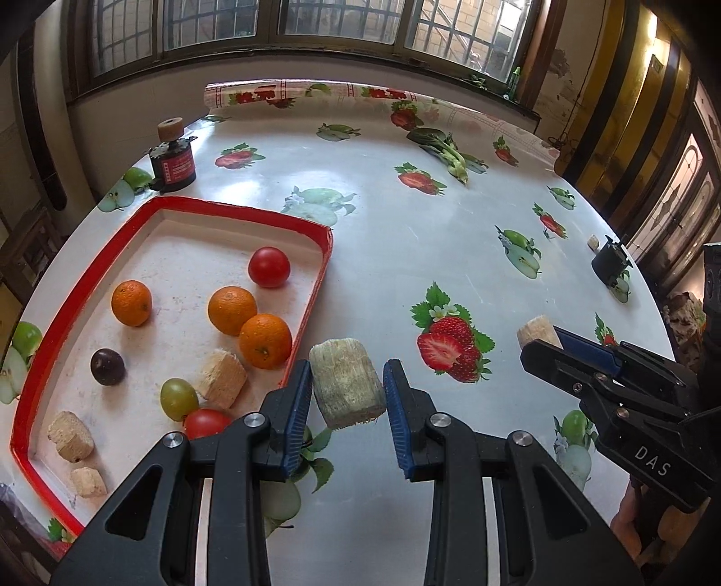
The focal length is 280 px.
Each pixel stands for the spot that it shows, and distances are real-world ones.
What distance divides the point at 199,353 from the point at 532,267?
371 mm

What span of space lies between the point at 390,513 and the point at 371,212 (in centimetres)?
28.5

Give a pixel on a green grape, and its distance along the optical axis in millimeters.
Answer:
(179, 397), 136 millimeters

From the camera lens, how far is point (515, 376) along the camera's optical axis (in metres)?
0.201

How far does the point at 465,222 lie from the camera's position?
12.68 inches

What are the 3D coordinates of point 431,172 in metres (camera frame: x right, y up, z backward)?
(0.134, 0.194, -0.394)

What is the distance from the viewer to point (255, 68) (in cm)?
90.5

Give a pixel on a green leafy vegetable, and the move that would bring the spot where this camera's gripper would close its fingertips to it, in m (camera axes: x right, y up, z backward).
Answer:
(443, 150), offset (0.176, 0.297, -0.301)

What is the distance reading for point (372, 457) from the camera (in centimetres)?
15.4

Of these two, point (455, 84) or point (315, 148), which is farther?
point (455, 84)

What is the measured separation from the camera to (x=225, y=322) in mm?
171

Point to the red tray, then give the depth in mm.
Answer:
[315, 288], 191 mm

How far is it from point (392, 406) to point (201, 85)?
5.079 ft

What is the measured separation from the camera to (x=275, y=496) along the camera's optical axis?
0.429 ft

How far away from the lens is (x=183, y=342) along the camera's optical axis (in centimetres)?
17.8

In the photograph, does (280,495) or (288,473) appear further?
(280,495)

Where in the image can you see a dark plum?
(107, 366)

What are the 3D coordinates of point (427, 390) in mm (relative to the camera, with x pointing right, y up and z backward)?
(59, -68, -187)

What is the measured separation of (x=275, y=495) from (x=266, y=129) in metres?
0.525

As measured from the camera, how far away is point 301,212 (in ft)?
0.940

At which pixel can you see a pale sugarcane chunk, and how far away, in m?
(347,387), 0.106 m

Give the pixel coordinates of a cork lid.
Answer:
[171, 130]

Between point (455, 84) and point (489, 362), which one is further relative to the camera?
point (455, 84)
